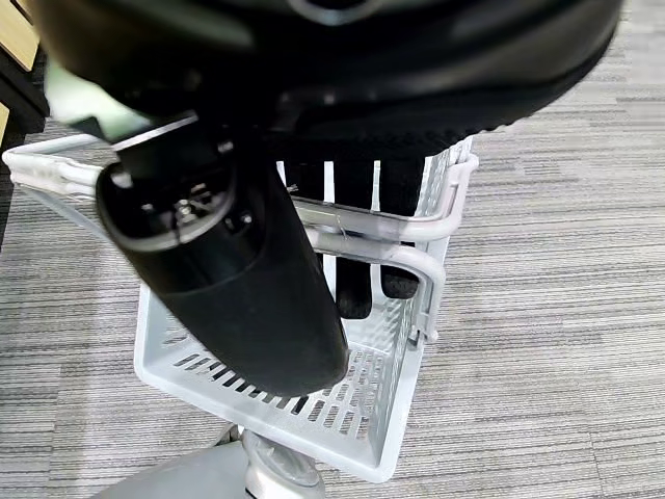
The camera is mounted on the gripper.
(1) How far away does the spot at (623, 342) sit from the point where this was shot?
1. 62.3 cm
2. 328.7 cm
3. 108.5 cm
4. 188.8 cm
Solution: 1.
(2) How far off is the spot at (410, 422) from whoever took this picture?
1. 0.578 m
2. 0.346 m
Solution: 1.
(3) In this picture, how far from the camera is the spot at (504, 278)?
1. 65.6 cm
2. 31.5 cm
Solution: 1.
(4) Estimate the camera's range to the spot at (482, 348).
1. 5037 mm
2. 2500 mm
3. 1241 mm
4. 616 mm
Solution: 4.
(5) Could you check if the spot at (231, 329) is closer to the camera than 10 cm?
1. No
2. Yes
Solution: 2.
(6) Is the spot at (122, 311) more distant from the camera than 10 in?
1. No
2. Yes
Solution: 2.
